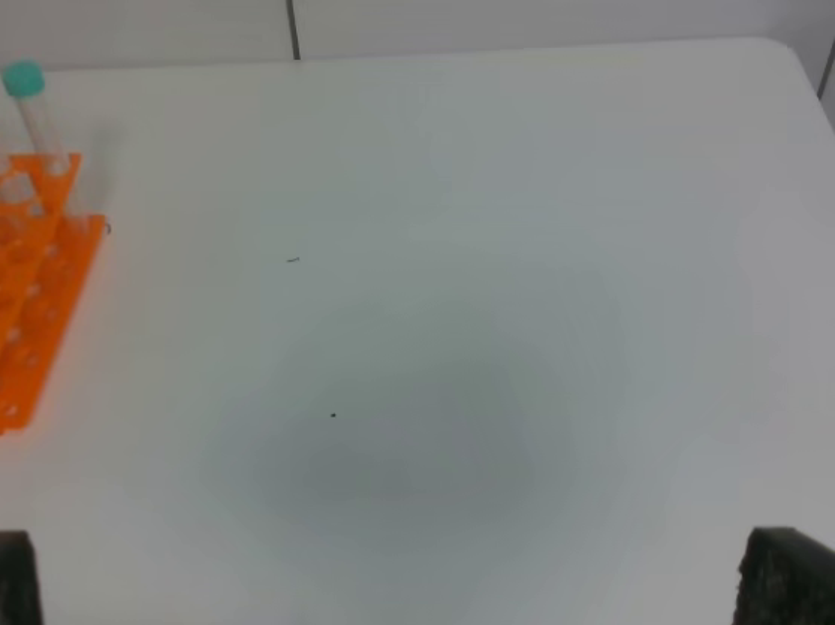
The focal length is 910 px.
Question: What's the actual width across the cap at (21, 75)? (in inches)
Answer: 0.7

